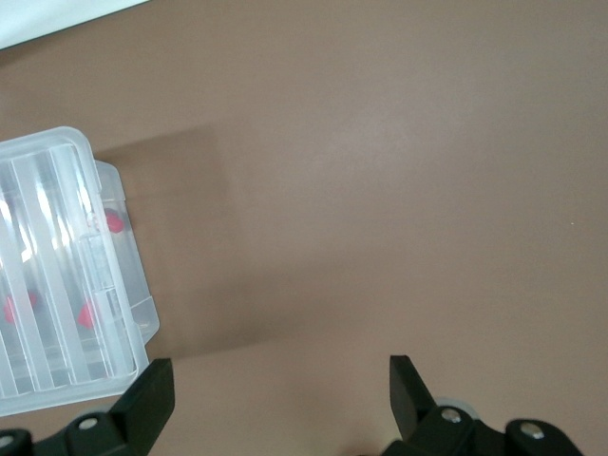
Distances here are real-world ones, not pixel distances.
- pixel (418, 167)–pixel (548, 297) distance: 0.328 meters
- depth diff pixel (563, 293) - pixel (66, 269): 0.095 meters
- pixel (144, 220) z-depth: 0.690 meters
- pixel (543, 61) camera distance: 0.609 meters
- front-most of pixel (138, 442), pixel (548, 297): pixel (138, 442)
- pixel (418, 167) camera depth: 0.642 meters
- estimated 3D distance, pixel (66, 269) to pixel (144, 220): 0.169 meters
